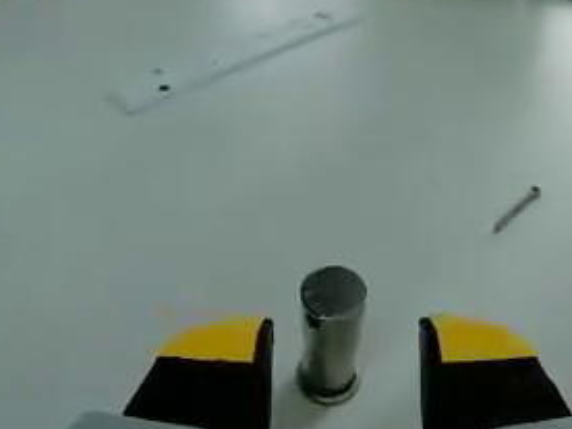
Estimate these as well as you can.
How far from the camera would you say the bare pin @ 334,330 is? Tell me briefly. That's 5.1 inches.
Camera distance of the loose cotter pin @ 517,210? Tell me briefly. 9.3 inches from the camera.
Is pixel 177,170 set back farther from the camera than pixel 556,355? Reply YES or NO. YES
How far back from the lens is pixel 566,316? Tell me briefly. About 7.2 inches.
